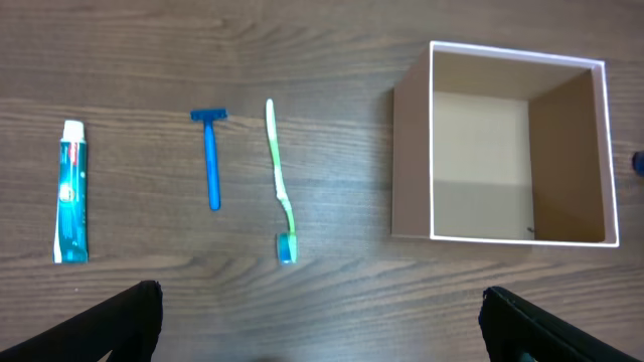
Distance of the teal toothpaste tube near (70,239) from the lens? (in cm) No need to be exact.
Maybe 33 cm.

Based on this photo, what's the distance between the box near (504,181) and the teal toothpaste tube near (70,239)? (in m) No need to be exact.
Somewhere around 0.50 m.

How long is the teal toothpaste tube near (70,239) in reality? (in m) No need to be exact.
It's about 0.15 m long.

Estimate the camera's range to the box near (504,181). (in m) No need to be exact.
Roughly 0.41 m.

